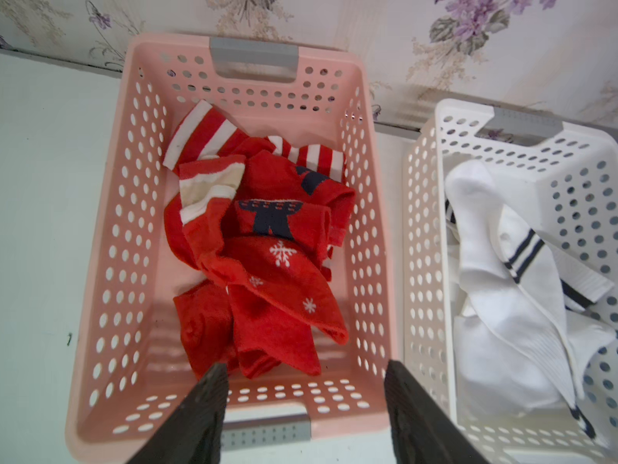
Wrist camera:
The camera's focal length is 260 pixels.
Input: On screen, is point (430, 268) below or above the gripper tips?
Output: In the photo, point (430, 268) is above the gripper tips.
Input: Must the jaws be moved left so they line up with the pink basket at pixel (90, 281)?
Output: yes
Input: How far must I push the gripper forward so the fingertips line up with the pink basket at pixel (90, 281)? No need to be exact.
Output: Something like 8 cm.
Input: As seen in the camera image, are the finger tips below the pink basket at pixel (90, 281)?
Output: Yes.
